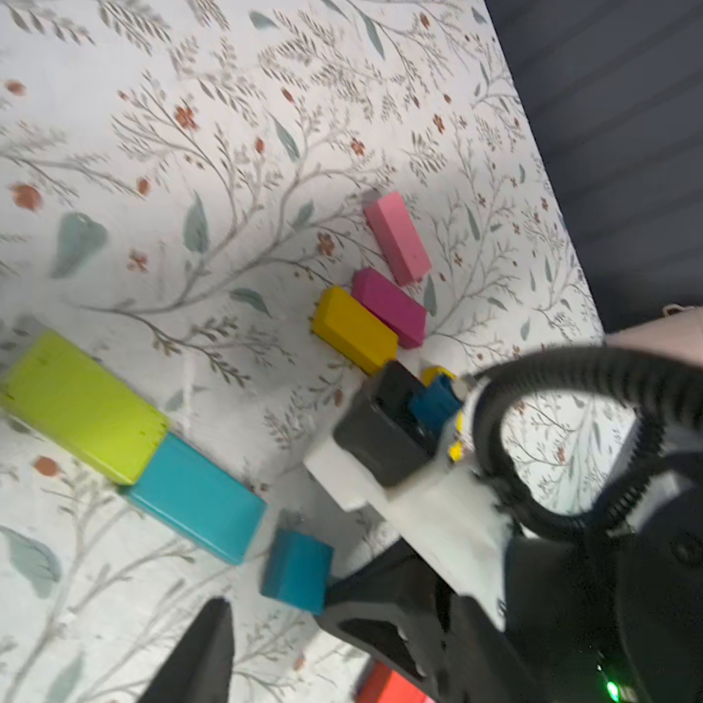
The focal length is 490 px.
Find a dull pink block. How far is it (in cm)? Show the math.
Location: (389, 218)
Endpoints: (380, 199), (417, 280)
Span in pixels = sqrt((417 - 380)^2 + (280 - 199)^2) = 89 px
Physical span: about 6.0 cm
Distance = focal length * physical span / span in pixels = 490 * 6.0 / 89 = 33.0 cm
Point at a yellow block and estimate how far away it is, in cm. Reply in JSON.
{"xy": [56, 392], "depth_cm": 18.5}
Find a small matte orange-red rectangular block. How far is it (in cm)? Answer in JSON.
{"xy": [389, 698], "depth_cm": 26.1}
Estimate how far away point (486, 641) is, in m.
0.08
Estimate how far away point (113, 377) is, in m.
0.20
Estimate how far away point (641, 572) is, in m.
0.11
